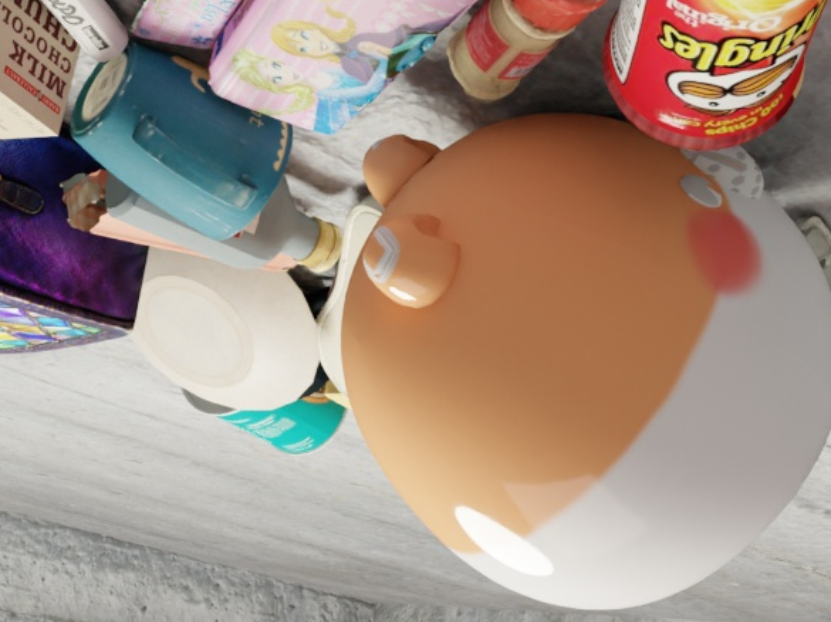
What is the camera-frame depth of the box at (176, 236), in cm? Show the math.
Edges: (66, 211), (317, 235)
Actual size across the line of sight ≈ 16.8 cm
Apparent size = √((317 − 66)² + (235 − 211)²) = 252 px
Focal length ≈ 1300 px
Depth = focal length × actual size ÷ apparent size = 1300 × 16.8 ÷ 252 = 86.7 cm
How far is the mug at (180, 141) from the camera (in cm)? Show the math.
Edges: (86, 78), (271, 197)
Actual size across the line of sight ≈ 12.2 cm
Apparent size = √((271 − 86)² + (197 − 78)²) = 220 px
Depth = focal length × actual size ÷ apparent size = 1300 × 12.2 ÷ 220 = 72.1 cm
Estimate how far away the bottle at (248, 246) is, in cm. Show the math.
Edges: (110, 218), (339, 230)
Actual size across the line of sight ≈ 14.7 cm
Apparent size = √((339 − 110)² + (230 − 218)²) = 229 px
Depth = focal length × actual size ÷ apparent size = 1300 × 14.7 ÷ 229 = 83.4 cm
